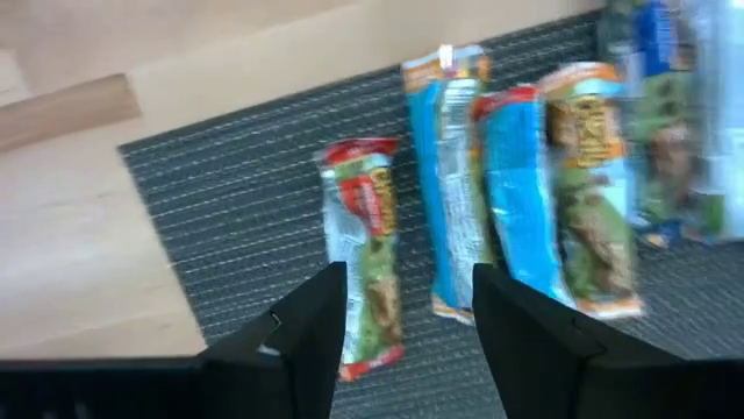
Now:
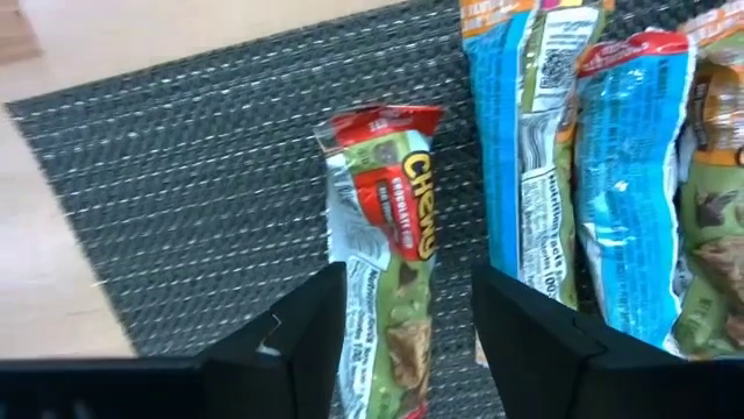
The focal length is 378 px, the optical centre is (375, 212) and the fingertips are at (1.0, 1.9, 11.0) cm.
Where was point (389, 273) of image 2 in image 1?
[365, 246]
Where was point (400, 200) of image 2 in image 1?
[369, 197]
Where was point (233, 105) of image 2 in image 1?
[261, 141]
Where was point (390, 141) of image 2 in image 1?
[360, 161]
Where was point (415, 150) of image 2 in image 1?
[378, 165]
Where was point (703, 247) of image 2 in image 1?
[571, 221]
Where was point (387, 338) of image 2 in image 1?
[367, 291]
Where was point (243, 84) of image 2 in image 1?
[268, 127]
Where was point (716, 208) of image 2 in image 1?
[572, 195]
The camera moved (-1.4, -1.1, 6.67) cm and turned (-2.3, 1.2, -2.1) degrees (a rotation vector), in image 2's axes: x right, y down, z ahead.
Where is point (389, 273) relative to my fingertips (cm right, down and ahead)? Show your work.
In image 1: (365, 246)
Lens distortion: small
Corrected for the turn = (365, 246) rotated by (2.3, -1.2, 2.1) degrees = (356, 230)
Shift in y = 230 - 273 = -43 px
Pixels from centre = 230 - 212 = 18 px
Depth = (focal length * move down - pixels from centre * move ahead) / shift = (378 * (-1.1) - 18 * 6.67) / (-43) = (-415.8 - 120.06) / (-43) = -535.86 / (-43) = 12.5 cm
Right of the camera = (x - centre x) * depth / focal length = (389 - 375) * 12.5 / 378 = 0.5 cm
Down from the camera = (y - centre y) * depth / focal length = (273 - 212) * 12.5 / 378 = 2.0 cm
Offset = (right, down, depth) - fingertips = (0.5, 2.0, 12.5) - (1.0, 1.9, 11.0) = (-0.5, 0.1, 1.5) cm
Between the fingers? maybe
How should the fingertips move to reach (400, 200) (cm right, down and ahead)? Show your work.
In image 1: (369, 197)
Lens distortion: small
Corrected for the turn = (369, 197) rotated by (2.3, -1.2, 2.1) degrees = (362, 181)
Shift in x = 362 - 400 = -38 px
Pixels from centre = 362 - 375 = -13 px
Depth = (focal length * move right - pixels from centre * move ahead) / shift = (378 * (-1.4) - (-13) * 6.67) / (-38) = (-529.2 - (-86.71)) / (-38) = -442.49 / (-38) = 11.6 cm
Right of the camera = (x - centre x) * depth / focal length = (400 - 375) * 11.6 / 378 = 0.8 cm
Down from the camera = (y - centre y) * depth / focal length = (200 - 212) * 11.6 / 378 = -0.4 cm
Offset = (right, down, depth) - fingertips = (0.8, -0.4, 11.6) - (1.0, 1.9, 11.0) = (-0.2, -2.3, 0.6) cm
Between the fingers? no
